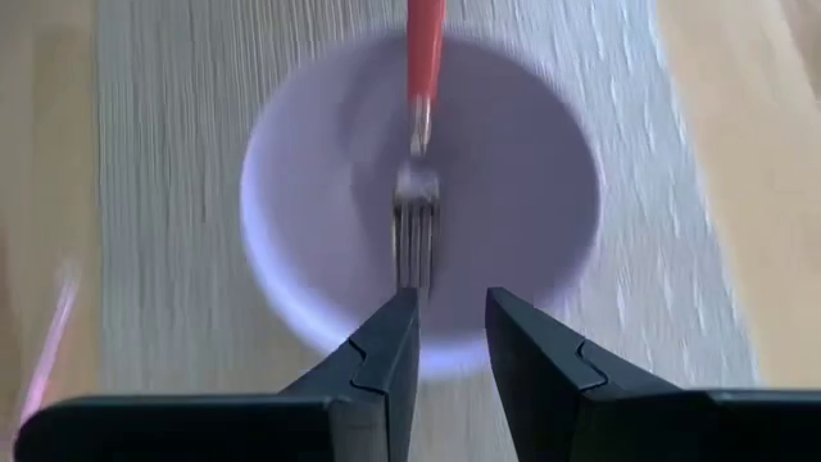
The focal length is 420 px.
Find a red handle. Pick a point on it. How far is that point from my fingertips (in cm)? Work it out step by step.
Where the fingertips would meet: at (453, 303), depth ≈ 10.9 cm
Red handle: at (420, 68), depth ≈ 18.1 cm
Forward = object depth − fingertip depth = 18.1 − 10.9 = 7.2 cm
Right of the fingertips ≈ -0.8 cm
Down from the fingertips ≈ -9.0 cm
Distance = √(forward² + right² + down²) = √(7.2² + (-0.8)² + (-9.0)²) = 11.6 cm
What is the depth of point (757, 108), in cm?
26.3
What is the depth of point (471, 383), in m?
0.230
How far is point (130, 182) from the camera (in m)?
0.256
